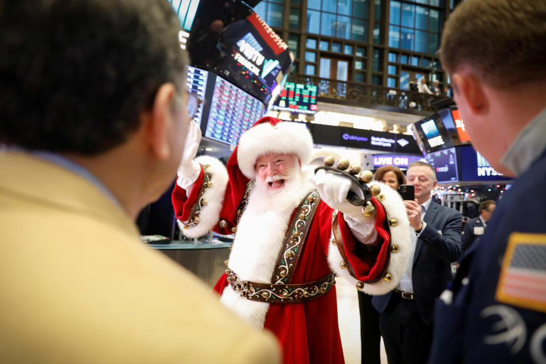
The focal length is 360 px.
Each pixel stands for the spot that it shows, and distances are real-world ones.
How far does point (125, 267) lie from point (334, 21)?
1765 cm

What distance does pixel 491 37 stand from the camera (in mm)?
633

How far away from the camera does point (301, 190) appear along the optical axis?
1.99 m

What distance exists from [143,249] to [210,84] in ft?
13.1

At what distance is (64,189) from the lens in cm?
46

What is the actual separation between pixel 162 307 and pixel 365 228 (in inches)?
48.5

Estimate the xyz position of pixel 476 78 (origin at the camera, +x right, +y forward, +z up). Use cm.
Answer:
(38, 68, 20)

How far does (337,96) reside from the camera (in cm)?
1433

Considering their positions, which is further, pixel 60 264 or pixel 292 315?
pixel 292 315

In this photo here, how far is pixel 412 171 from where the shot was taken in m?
2.79

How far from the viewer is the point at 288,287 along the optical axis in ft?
5.65

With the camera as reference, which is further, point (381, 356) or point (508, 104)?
point (381, 356)

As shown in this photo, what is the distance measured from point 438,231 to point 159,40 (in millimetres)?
2311

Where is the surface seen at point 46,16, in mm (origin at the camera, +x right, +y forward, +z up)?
(-281, 446, 206)

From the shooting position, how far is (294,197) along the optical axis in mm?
1941

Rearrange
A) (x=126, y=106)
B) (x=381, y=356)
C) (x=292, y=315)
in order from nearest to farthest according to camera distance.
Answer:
(x=126, y=106), (x=292, y=315), (x=381, y=356)

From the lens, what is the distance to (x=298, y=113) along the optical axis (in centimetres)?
1265

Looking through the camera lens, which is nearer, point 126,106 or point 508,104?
point 126,106

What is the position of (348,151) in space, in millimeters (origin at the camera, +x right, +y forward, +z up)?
(2483, 11711, 1014)

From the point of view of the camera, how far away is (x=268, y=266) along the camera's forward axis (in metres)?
1.76

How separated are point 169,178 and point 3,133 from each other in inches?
10.3

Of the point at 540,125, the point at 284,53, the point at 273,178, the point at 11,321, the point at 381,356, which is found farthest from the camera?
the point at 284,53

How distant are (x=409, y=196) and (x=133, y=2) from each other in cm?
200
